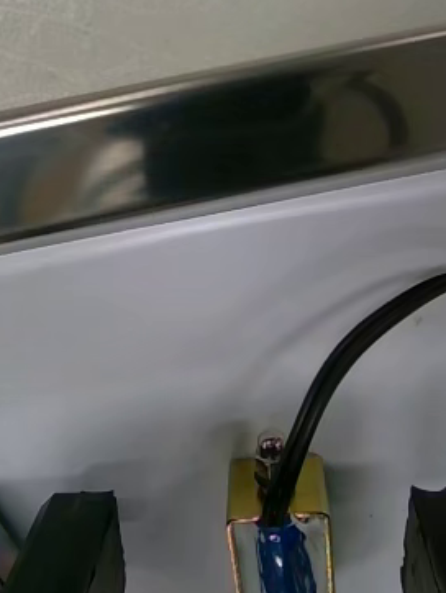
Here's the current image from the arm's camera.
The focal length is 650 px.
3D dist the point at 22,511 to the point at 345,248 (millimeters)	69
the point at 291,521 distance to camera (millimeters)	104
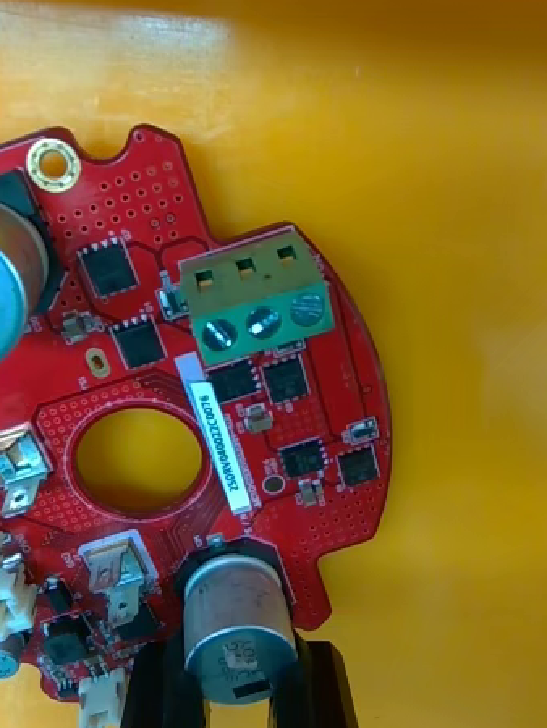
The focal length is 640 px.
3D dist the point at 474,172 to the silver cylinder near 237,612 (millimeters)	68
the silver cylinder near 237,612 distance to camera (millimeters)	90
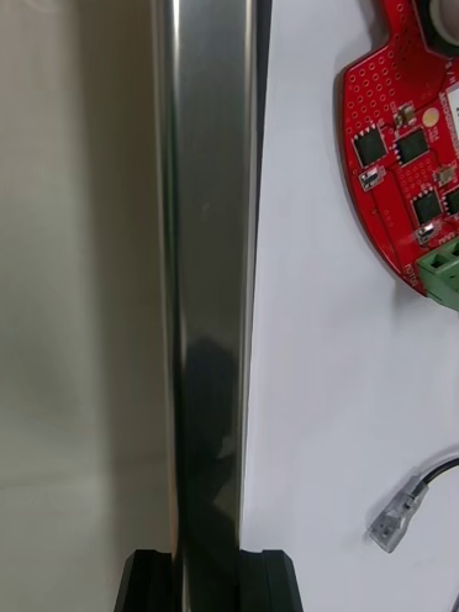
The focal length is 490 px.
3D dist the round red circuit board near 432,142 to the point at 323,457 (millimeters)	87
the round red circuit board near 432,142 distance to camera (millimeters)	116
